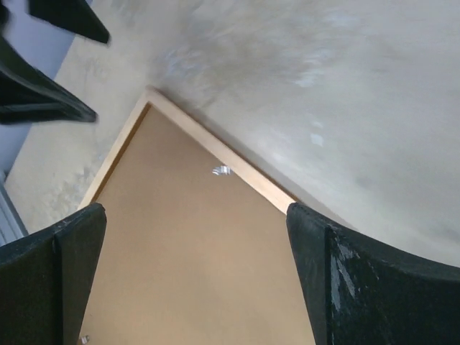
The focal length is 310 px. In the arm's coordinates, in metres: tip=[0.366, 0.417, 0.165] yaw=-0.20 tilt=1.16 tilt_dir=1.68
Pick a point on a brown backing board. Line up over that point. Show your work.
Brown backing board: pixel (196, 280)
Where the gripper would land: (294, 218)
Gap right in the image: about -0.103 m
Gap up in the image: about -0.062 m
Image right, in the arm's axes = (cos(yaw), sin(yaw)) = (cos(-0.20), sin(-0.20)) = (0.980, -0.199)
Image up, in the arm's axes = (-sin(yaw), cos(yaw)) = (0.199, 0.980)
Move = gap right * image right + gap up * image up = -0.103 * (0.980, -0.199) + (-0.062) * (0.199, 0.980) = (-0.113, -0.040) m
Target = tip + move = (0.366, 0.417) + (-0.113, -0.040) = (0.253, 0.377) m
Length of the move = sqrt((-0.113)^2 + (-0.040)^2) = 0.120 m
Lined up before the move (within 0.02 m)? 0.120 >= 0.02, so no
